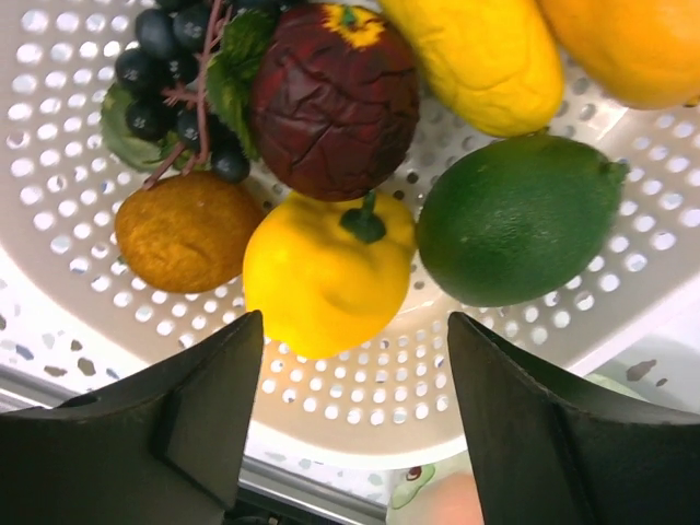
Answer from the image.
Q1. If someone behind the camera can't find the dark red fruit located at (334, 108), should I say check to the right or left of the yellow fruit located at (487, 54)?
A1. left

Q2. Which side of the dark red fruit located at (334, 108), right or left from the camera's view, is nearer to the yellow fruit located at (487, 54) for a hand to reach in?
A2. right

